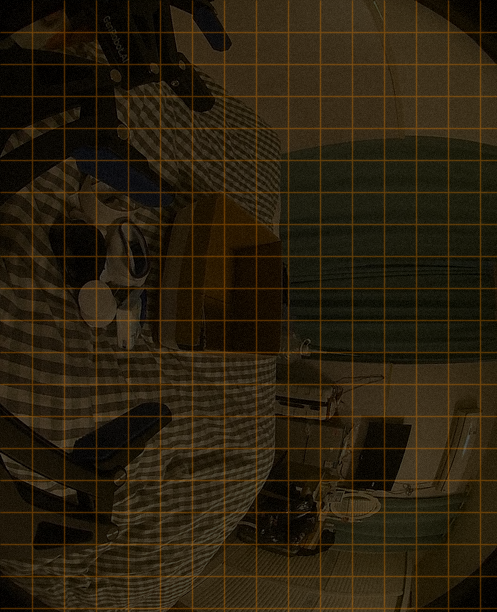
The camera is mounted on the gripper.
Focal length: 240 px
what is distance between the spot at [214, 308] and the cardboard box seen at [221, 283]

5 centimetres.

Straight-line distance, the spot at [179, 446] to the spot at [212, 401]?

10 centimetres.

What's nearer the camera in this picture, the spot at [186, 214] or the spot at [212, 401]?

The spot at [186, 214].

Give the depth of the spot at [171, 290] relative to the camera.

32 centimetres.

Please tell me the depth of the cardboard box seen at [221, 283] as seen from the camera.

46 centimetres.

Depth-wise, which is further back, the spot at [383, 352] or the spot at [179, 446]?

The spot at [383, 352].

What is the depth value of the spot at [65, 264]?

20 centimetres.

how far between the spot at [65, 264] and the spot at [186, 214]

20 centimetres.

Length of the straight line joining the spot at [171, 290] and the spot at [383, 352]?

212 centimetres.

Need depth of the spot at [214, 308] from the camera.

45 centimetres.

